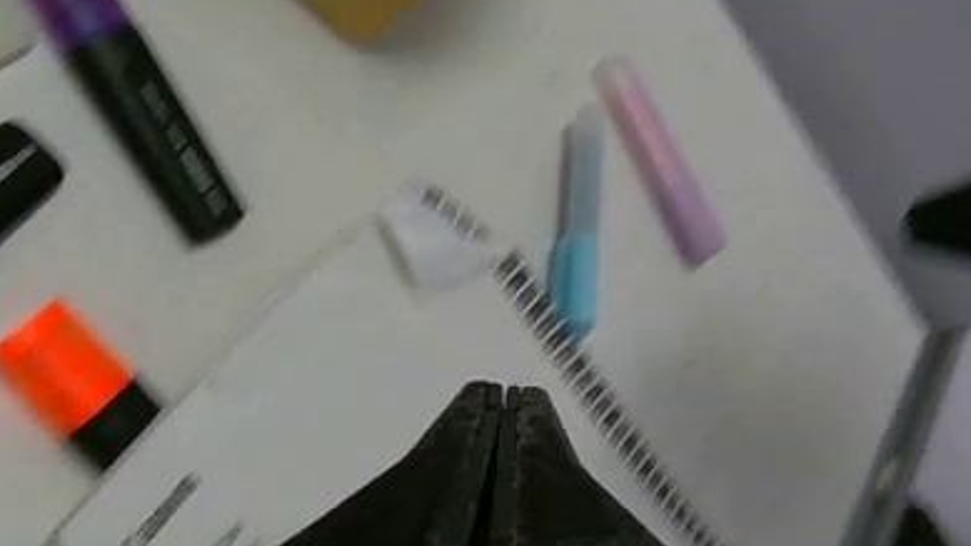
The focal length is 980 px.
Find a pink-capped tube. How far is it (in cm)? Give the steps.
Location: (687, 213)
Endpoints: (609, 57), (709, 258)
Size in the image = √((709 − 609)² + (258 − 57)²) = 225 px
True size ≈ 11.8 cm
Depth = focal length × true size / size in the image = 980 × 11.8 / 225 = 51.4 cm
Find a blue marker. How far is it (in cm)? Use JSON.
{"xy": [575, 258], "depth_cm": 43.9}
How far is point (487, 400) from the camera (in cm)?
13.7
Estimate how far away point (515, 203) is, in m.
0.449
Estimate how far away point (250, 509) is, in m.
0.299
